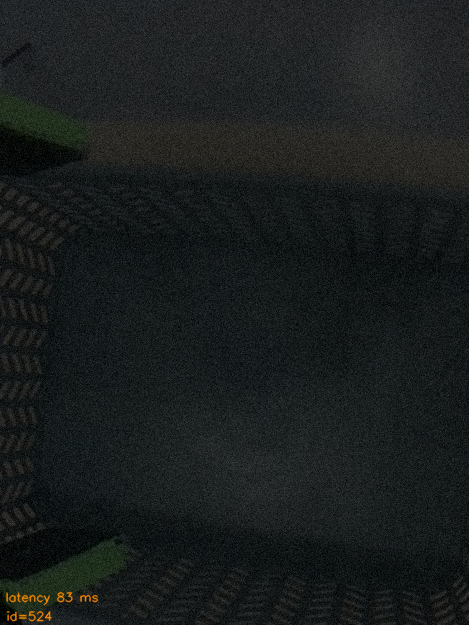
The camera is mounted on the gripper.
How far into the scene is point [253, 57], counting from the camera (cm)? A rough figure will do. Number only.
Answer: 136
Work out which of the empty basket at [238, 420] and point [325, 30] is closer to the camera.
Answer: empty basket at [238, 420]
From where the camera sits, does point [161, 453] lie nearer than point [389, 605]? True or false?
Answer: false
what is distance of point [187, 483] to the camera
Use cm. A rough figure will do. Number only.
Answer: 41
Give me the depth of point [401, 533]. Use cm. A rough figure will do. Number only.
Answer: 38
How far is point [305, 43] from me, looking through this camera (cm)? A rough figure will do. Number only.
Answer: 134
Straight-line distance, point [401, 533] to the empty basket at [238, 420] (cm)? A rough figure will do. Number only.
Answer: 12
